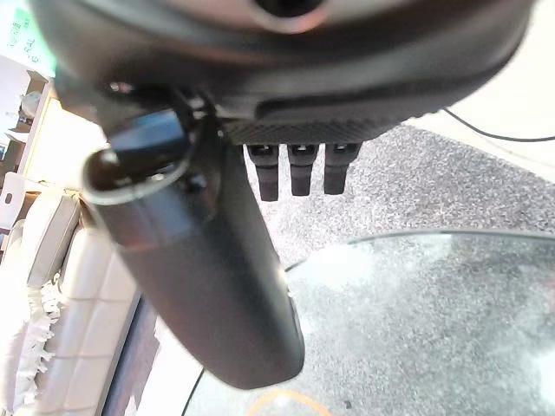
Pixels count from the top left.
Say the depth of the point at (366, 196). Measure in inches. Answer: 19.3 inches.
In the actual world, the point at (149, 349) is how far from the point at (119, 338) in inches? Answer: 5.6 inches.
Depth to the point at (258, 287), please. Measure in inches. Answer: 3.0 inches.
